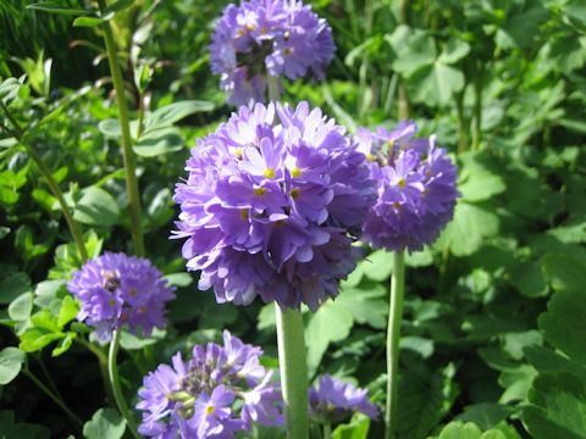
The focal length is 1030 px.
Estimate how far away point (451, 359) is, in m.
0.520
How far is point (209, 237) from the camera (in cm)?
33.5
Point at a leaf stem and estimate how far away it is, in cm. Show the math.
Location: (53, 396)
Edge pixels: (23, 368), (82, 426)
Size in pixels = √((82 − 23)² + (426 − 368)²) = 83 px
Actual size ≈ 3.7 cm
Distance = focal length × actual size ÷ size in pixels = 1030 × 3.7 ÷ 83 = 45.9 cm
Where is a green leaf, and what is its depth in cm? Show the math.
Location: (175, 114)
Edge pixels: (144, 123), (213, 103)
Size in pixels = √((213 − 144)² + (123 − 103)²) = 72 px
Actual size ≈ 3.1 cm
Distance = focal length × actual size ÷ size in pixels = 1030 × 3.1 ÷ 72 = 44.3 cm
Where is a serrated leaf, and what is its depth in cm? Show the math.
Location: (326, 331)
Edge pixels: (308, 366), (341, 306)
Size in pixels = √((341 − 308)² + (366 − 306)²) = 68 px
Actual size ≈ 3.1 cm
Distance = focal length × actual size ÷ size in pixels = 1030 × 3.1 ÷ 68 = 47.0 cm
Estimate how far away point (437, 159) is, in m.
0.420
